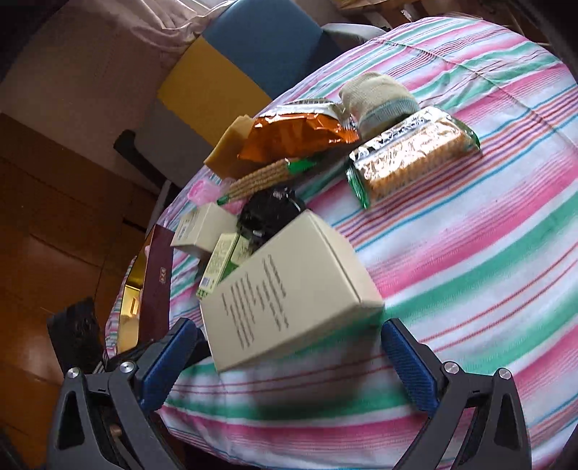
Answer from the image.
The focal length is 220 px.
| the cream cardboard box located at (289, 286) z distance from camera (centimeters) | 9.7 |
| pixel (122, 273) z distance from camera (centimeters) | 111.5 |
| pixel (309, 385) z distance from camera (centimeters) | 12.5 |
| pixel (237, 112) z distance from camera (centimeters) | 81.5 |
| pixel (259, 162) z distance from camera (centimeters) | 23.0 |
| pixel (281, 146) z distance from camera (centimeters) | 19.3 |
